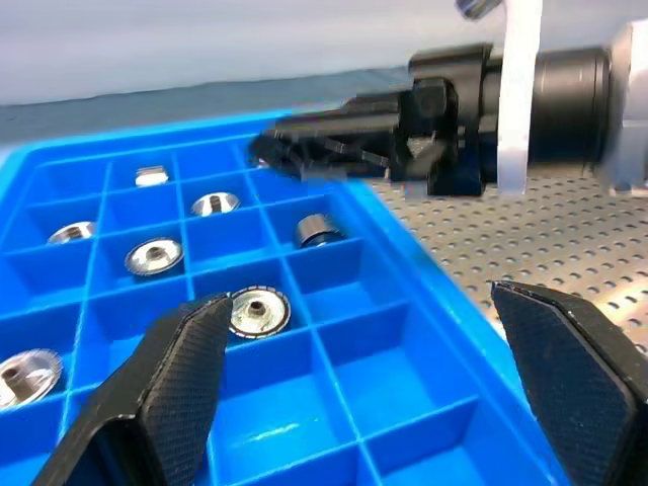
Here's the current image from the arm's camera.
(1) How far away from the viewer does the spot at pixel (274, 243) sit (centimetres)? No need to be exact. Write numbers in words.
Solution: Twenty-six centimetres.
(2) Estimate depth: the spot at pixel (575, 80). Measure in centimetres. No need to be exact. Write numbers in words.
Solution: Fourteen centimetres.
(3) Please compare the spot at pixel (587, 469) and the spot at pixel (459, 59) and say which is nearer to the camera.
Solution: The spot at pixel (587, 469).
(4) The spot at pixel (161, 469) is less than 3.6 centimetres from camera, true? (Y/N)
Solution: N.
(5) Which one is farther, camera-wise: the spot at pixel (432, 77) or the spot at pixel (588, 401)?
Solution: The spot at pixel (432, 77).
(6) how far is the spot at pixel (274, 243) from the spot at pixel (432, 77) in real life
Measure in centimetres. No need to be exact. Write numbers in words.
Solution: Fifteen centimetres.
